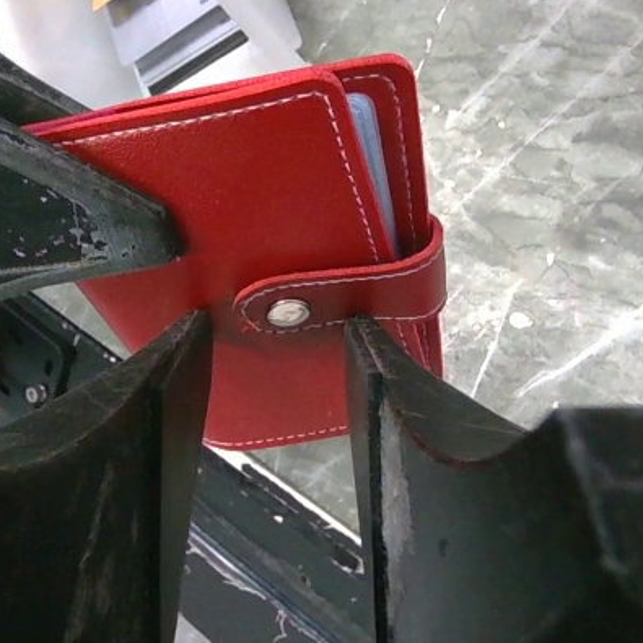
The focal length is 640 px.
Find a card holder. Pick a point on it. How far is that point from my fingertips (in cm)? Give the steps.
Where the fingertips would meet: pixel (288, 320), depth ≈ 14.9 cm
Card holder: pixel (259, 166), depth ≈ 11.6 cm
Forward = object depth - fingertip depth = 11.6 - 14.9 = -3.3 cm
Right of the fingertips ≈ -0.5 cm
Down from the fingertips ≈ -3.1 cm
Total distance = √(forward² + right² + down²) = √((-3.3)² + (-0.5)² + (-3.1)²) = 4.6 cm
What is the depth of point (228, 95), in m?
0.110
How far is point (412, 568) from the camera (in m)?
0.066
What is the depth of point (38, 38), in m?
0.301
